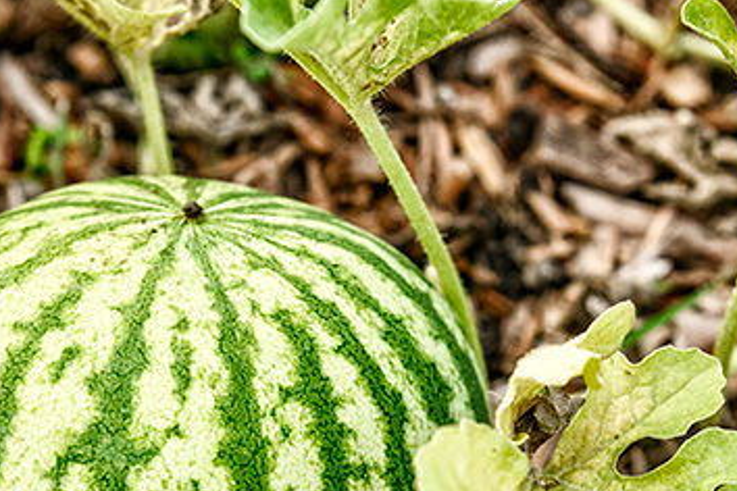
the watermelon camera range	61 cm
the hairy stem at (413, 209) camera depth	69 cm
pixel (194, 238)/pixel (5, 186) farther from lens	pixel (5, 186)
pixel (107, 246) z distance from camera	65 cm
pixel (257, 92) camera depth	96 cm
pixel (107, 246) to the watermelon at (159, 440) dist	8 cm
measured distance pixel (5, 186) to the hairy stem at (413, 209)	30 cm
